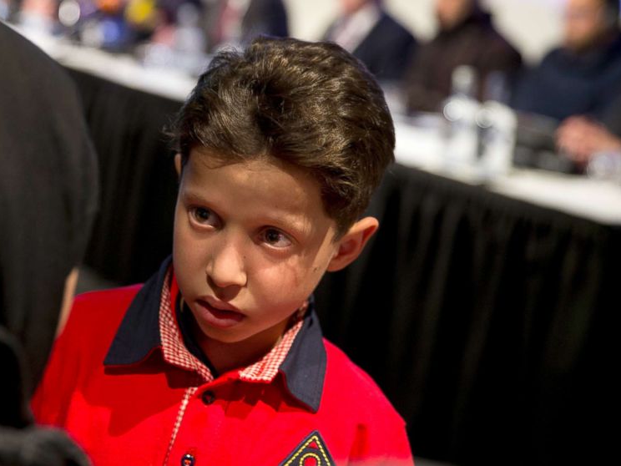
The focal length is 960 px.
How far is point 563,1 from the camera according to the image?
26.7ft

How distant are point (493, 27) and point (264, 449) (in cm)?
546

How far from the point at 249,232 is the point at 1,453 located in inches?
16.4

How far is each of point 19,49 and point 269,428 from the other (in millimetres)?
514

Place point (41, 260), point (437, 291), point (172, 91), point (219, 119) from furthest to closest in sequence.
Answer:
1. point (172, 91)
2. point (437, 291)
3. point (219, 119)
4. point (41, 260)

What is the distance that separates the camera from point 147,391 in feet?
3.64

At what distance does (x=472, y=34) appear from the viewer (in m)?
6.09

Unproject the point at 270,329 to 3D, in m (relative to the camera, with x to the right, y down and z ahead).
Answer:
(-0.05, 0.12, 1.15)

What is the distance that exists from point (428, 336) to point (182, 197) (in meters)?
2.19

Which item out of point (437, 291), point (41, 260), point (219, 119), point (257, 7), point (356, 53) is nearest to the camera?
point (41, 260)

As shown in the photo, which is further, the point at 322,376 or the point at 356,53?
the point at 356,53

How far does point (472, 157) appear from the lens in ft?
11.1

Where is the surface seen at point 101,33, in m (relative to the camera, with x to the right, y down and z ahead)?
(-1.34, -1.27, 6.11)

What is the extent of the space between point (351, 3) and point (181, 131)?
5916mm

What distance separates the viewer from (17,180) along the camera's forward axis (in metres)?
0.75

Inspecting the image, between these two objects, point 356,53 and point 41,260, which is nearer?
point 41,260

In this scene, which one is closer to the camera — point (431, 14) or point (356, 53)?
point (356, 53)

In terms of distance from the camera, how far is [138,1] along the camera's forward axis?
7164mm

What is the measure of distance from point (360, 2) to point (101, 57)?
2119mm

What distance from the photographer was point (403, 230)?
10.7 feet

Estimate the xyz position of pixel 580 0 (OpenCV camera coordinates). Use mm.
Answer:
(1423, -1225, 5048)

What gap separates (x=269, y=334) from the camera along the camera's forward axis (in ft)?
3.77

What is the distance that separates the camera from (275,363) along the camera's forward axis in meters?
1.11
